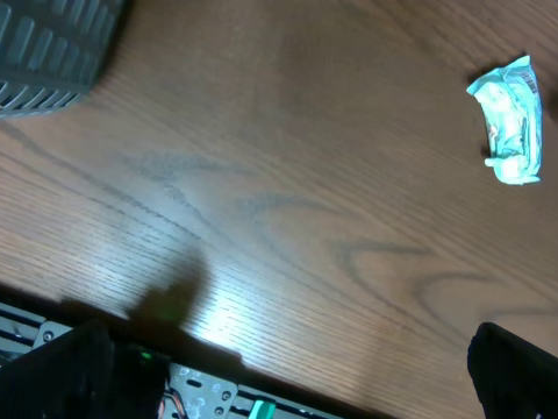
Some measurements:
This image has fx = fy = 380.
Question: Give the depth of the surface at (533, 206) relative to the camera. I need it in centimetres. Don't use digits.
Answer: Forty-two centimetres

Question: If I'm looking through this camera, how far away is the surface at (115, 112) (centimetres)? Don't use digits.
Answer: Thirty-six centimetres

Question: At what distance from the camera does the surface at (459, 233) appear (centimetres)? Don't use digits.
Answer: Forty-one centimetres

